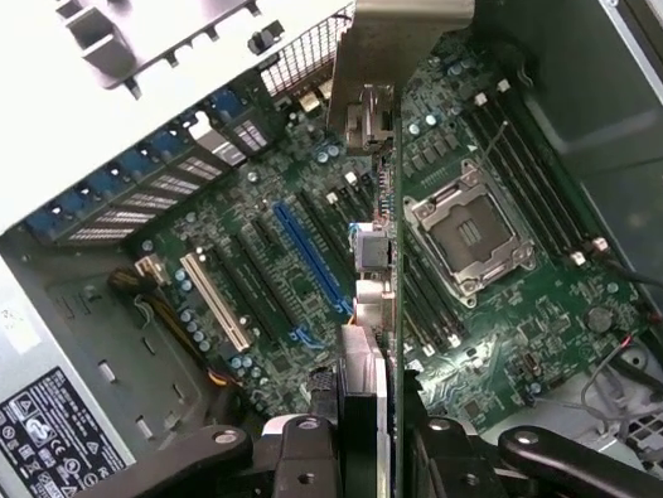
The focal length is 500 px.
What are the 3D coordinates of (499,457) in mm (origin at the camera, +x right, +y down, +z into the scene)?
(35, 43, 102)

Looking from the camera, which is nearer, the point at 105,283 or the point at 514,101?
the point at 105,283

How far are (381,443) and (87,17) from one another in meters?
0.38

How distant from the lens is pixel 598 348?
1.291 ft

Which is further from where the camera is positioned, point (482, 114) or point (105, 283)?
point (482, 114)

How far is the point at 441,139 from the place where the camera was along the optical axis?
38.8 centimetres

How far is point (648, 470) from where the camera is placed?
34.7cm

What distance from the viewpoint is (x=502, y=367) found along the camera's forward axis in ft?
1.29

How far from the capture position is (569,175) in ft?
1.27

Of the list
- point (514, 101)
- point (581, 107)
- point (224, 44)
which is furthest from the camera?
point (514, 101)

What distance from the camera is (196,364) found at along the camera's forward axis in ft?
1.28

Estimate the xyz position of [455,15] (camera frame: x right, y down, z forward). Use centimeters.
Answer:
(2.5, -4.7, 10.0)

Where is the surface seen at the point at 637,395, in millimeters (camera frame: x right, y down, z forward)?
(256, 123, 411)

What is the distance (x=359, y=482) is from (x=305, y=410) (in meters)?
0.29

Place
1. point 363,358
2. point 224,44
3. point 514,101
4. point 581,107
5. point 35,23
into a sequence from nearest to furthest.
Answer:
1. point 363,358
2. point 224,44
3. point 581,107
4. point 514,101
5. point 35,23

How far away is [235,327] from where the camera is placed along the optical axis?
1.251 ft

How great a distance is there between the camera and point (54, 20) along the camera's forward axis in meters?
0.41

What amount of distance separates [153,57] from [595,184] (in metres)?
0.36

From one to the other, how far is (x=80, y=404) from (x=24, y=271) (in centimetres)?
7.6

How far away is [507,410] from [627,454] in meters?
0.10

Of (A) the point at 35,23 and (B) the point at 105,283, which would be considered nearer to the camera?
(B) the point at 105,283

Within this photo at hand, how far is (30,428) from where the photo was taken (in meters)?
0.25

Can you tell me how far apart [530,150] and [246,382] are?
28.9 centimetres
